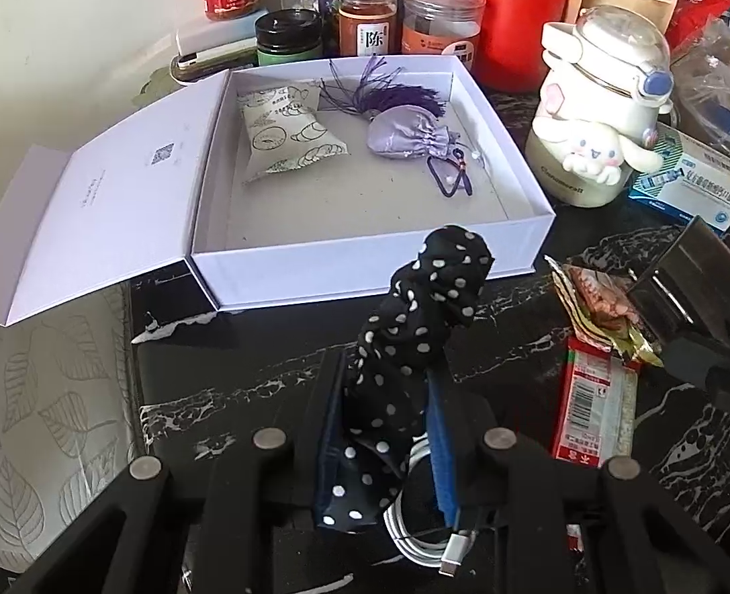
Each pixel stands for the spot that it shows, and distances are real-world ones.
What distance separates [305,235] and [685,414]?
315 mm

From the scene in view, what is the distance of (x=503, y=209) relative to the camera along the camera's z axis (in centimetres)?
31.2

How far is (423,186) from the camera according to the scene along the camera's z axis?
326 mm

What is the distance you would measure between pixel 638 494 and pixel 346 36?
1.433 ft

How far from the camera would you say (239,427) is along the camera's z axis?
0.232m

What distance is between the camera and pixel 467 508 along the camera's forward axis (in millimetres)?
69

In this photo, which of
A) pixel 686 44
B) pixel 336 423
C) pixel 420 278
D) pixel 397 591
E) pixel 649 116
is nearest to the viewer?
pixel 336 423

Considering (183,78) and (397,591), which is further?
(183,78)

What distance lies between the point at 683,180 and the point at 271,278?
1.185ft

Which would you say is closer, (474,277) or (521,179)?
(474,277)

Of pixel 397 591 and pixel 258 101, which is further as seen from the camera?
pixel 258 101

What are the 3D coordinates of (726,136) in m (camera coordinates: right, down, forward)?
(0.357, -0.145, 0.266)

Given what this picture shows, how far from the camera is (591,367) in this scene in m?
0.236

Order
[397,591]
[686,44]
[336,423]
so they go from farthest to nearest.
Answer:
[686,44], [397,591], [336,423]

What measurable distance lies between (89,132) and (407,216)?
51.4 cm

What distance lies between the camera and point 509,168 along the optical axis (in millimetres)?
289

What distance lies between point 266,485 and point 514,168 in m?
0.275

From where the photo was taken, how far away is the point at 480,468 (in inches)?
3.05

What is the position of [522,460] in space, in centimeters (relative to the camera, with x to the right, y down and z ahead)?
(3.1, 3.4, 7.4)

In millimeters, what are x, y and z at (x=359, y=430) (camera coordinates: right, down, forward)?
(-2, 37, 111)

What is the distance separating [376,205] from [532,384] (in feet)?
0.580

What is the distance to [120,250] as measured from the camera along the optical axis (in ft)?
0.792

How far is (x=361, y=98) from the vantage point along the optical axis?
0.375 metres
